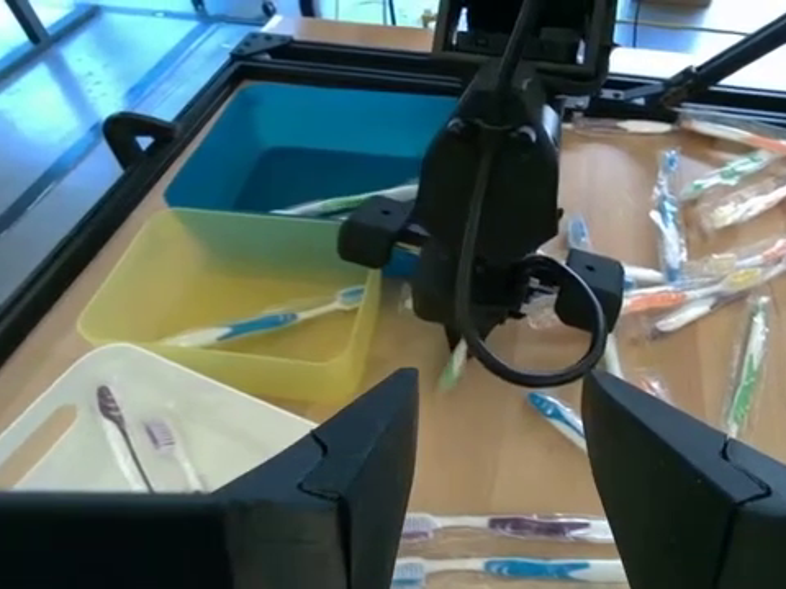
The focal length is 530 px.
**Question:** From the camera's point of view, which way should the gripper move to reach the toothbrush at (272, 321), right or left?
**Answer:** Left

**Question:** To nudge the toothbrush at (272, 321) with the gripper, which way should the gripper head, left or right, from the camera's view?
**Answer:** Left

